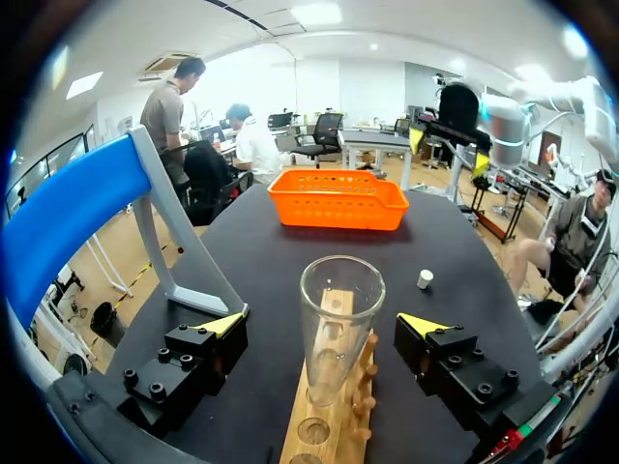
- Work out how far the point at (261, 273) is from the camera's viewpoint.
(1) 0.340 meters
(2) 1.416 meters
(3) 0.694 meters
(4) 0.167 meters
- (1)
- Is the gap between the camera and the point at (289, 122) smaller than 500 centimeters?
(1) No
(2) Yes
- (2)
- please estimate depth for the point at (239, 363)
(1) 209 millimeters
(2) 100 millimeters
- (1)
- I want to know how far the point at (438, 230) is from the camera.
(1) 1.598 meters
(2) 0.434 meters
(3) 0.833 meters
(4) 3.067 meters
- (2)
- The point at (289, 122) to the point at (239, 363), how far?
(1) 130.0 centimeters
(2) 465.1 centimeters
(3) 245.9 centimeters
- (3)
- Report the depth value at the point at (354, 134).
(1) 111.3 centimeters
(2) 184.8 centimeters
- (2)
